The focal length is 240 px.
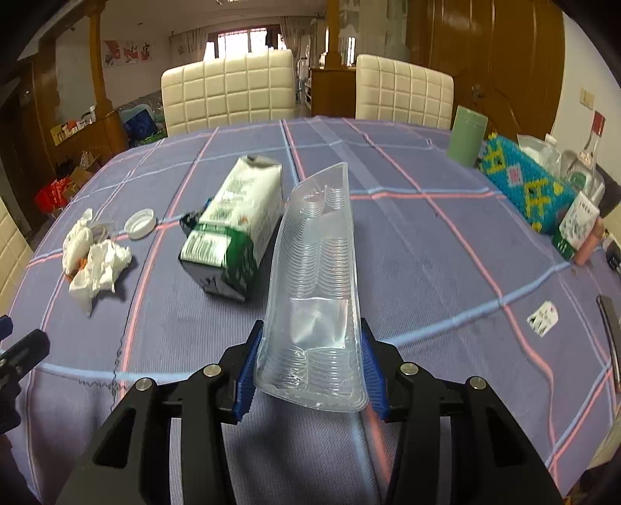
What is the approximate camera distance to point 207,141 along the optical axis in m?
0.400

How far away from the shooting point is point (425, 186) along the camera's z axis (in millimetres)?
279

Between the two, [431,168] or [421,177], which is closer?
[421,177]

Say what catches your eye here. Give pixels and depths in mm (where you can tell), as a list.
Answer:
- clear plastic tray [314,280]
- blue beaded box [524,183]
- green cup [466,136]: 318 mm
- small carton [578,225]
- blue checked tablecloth [427,272]: 181 mm
- white cap [140,229]: 201 mm

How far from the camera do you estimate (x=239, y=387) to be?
71 mm

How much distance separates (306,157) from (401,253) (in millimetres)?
215

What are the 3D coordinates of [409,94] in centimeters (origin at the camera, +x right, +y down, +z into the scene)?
(33.1, -56.7, 60.0)

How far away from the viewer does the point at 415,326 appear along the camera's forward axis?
0.484 feet

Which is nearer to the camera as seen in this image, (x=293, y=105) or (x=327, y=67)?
(x=293, y=105)

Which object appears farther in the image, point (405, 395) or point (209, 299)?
point (209, 299)

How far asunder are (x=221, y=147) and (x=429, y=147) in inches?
15.96

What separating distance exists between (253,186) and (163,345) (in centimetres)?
12.8

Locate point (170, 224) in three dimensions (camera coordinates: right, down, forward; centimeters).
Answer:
(-14.8, -4.2, 21.9)

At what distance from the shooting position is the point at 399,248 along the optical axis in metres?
0.199

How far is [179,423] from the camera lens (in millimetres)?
100

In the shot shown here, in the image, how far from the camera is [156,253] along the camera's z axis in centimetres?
19.1

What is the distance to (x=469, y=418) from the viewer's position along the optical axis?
0.164 ft

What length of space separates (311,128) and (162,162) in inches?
11.75
